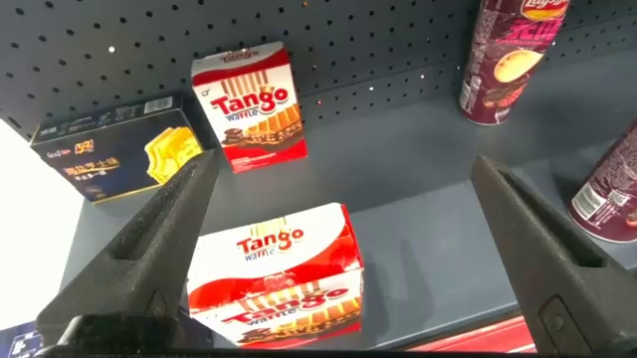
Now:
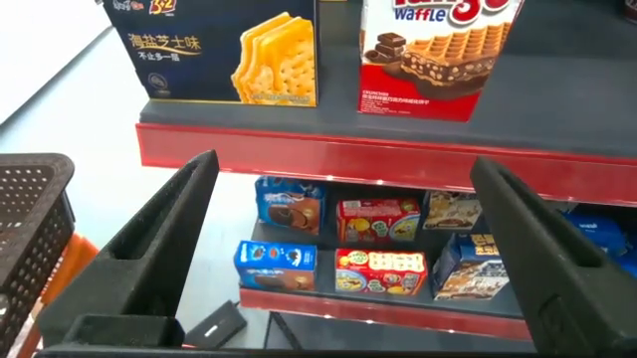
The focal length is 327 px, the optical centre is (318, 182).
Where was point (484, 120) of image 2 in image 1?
[371, 318]
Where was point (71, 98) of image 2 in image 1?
out of view
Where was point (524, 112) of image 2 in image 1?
[404, 290]
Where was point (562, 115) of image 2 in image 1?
[437, 281]
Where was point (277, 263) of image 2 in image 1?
out of view
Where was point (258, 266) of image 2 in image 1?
out of view
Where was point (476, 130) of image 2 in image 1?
[366, 338]
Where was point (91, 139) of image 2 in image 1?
out of view
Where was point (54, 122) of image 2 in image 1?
out of view
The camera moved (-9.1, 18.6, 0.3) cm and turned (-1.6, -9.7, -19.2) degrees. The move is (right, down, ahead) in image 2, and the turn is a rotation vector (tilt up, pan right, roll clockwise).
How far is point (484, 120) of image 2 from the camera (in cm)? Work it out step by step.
Same point in image 1: (371, 318)
Lens distortion: small
Without the rotation = (371, 318) rotated by (1.6, 9.7, 19.2) degrees = (380, 331)
Parallax in y = 331 - 120 = 211 px
Pixels from centre = 331 - 182 = 149 px
Depth = (focal length * move down - pixels from centre * move ahead) / parallax = (327 * 18.6 - 149 * 0.3) / 211 = (6082.2 - 44.7) / 211 = 6037.5 / 211 = 28.6 cm
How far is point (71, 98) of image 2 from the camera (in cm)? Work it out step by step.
Same point in image 1: out of view, so can't triangulate
Depth by eye ≈ 174.3 cm
